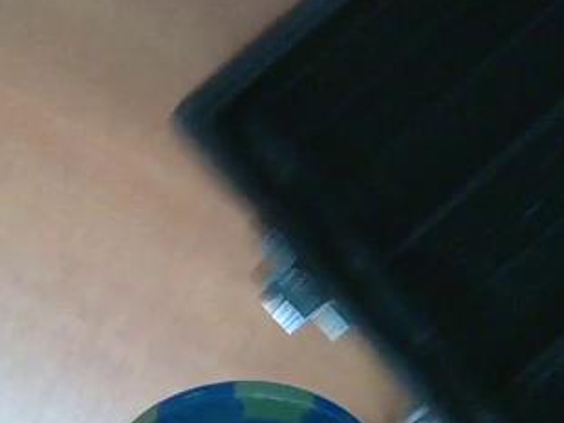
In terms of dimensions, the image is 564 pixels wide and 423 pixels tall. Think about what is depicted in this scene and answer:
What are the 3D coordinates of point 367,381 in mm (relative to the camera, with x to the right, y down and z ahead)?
(22, 45, 189)

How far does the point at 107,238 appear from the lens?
6.74 inches

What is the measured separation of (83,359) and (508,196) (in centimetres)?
11.0

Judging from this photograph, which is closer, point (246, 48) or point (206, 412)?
point (206, 412)

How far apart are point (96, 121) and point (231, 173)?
45mm

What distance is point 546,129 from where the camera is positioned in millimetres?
176

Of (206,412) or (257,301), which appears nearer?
(206,412)

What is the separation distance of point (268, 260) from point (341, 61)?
0.170 feet

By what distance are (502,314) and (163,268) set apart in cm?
8.3

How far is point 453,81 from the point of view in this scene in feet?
0.557

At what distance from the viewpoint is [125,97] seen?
168 mm

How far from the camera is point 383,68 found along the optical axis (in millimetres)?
165

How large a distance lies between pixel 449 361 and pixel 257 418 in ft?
0.267

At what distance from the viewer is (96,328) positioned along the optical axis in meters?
0.174

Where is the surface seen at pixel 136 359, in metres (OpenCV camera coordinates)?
(-0.036, 0.037, 0.176)

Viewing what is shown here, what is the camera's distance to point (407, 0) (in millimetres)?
166

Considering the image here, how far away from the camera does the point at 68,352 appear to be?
0.173 meters

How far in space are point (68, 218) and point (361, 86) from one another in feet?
0.247

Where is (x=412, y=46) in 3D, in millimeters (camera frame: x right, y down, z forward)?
(30, -38, 167)

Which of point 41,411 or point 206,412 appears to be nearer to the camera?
point 206,412

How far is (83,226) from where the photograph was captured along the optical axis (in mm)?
170
